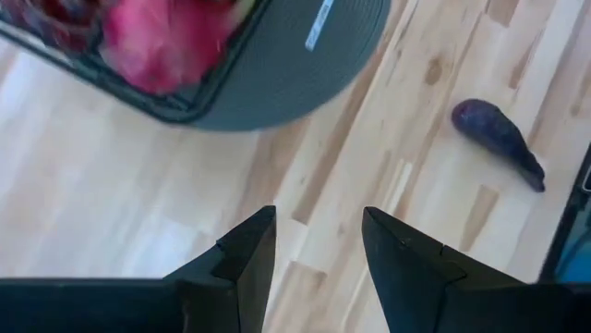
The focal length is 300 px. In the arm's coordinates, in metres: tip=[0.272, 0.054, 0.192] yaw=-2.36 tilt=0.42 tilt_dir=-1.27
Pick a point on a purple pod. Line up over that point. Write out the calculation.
Purple pod: at (478, 119)
Going straight down, the gripper lands at: (268, 191)
Gap right in the picture: about 0.230 m
Gap up in the picture: about 0.077 m
Picture right, in the arm's axes = (cos(yaw), sin(yaw)) = (cos(-2.36), sin(-2.36)) = (-0.710, -0.704)
Picture up, in the arm's axes = (-sin(yaw), cos(yaw)) = (0.704, -0.710)
Move = gap right * picture right + gap up * picture up = 0.230 * (-0.710, -0.704) + 0.077 * (0.704, -0.710) = (-0.109, -0.217) m
Goal = tip + move = (0.272, 0.054) + (-0.109, -0.217) = (0.163, -0.163) m
Distance to move = sqrt((-0.109)^2 + (-0.217)^2) = 0.243 m
Lined up before the move (within 0.02 m)? 0.243 >= 0.02, so no
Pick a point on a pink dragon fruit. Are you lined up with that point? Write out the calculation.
Pink dragon fruit: at (167, 35)
Going straight down, the gripper lands at: (268, 191)
Gap right in the picture: about -0.081 m
Gap up in the picture: about 0.117 m
Picture right, in the arm's axes = (cos(yaw), sin(yaw)) = (cos(-2.36), sin(-2.36)) = (-0.710, -0.704)
Picture up, in the arm's axes = (-sin(yaw), cos(yaw)) = (0.704, -0.710)
Move = gap right * picture right + gap up * picture up = -0.081 * (-0.710, -0.704) + 0.117 * (0.704, -0.710) = (0.140, -0.026) m
Goal = tip + move = (0.272, 0.054) + (0.140, -0.026) = (0.412, 0.028) m
Distance to move = sqrt(0.140^2 + (-0.026)^2) = 0.142 m
Lined up (within 0.02 m)? 0.142 >= 0.02, so no
